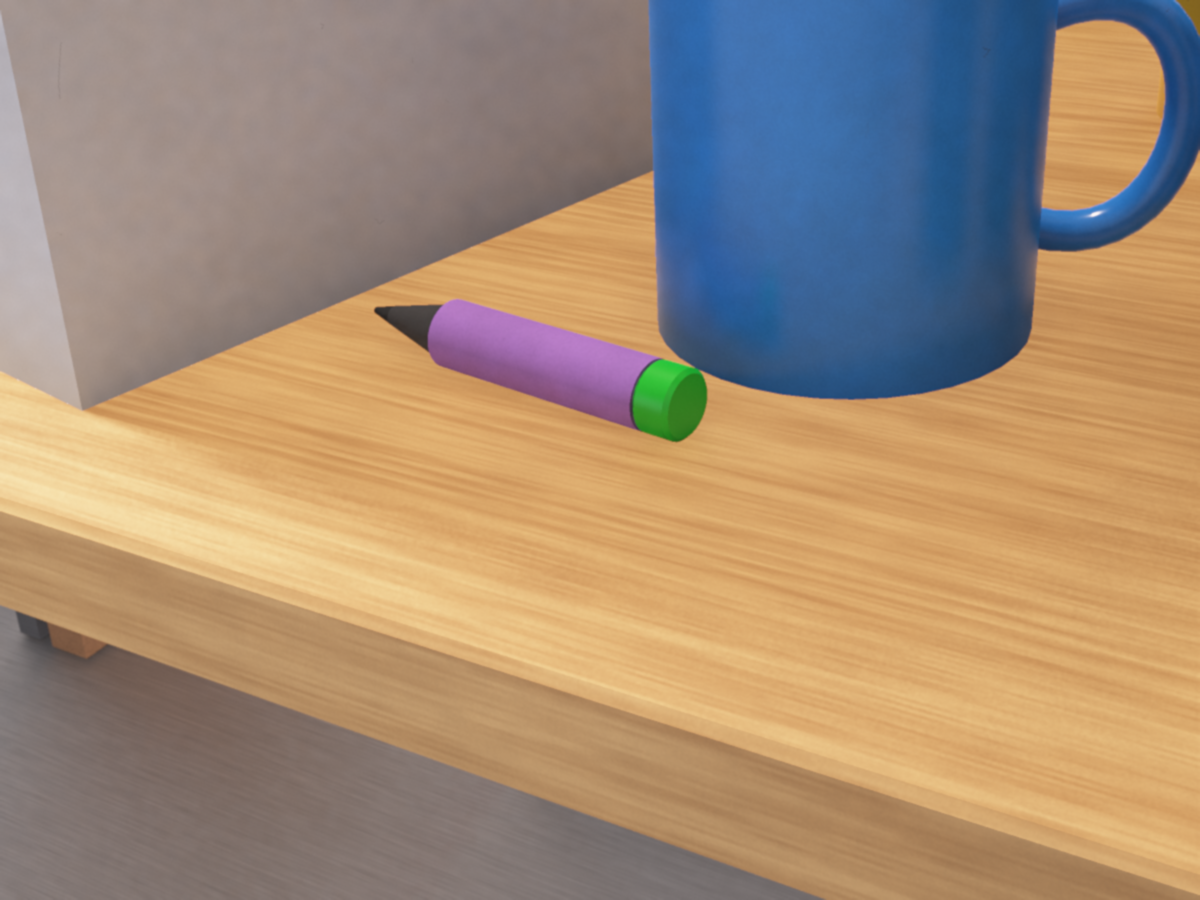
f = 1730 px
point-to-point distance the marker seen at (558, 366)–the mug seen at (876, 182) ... 79 mm
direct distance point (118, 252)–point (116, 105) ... 34 mm
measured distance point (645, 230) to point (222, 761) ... 1364 mm
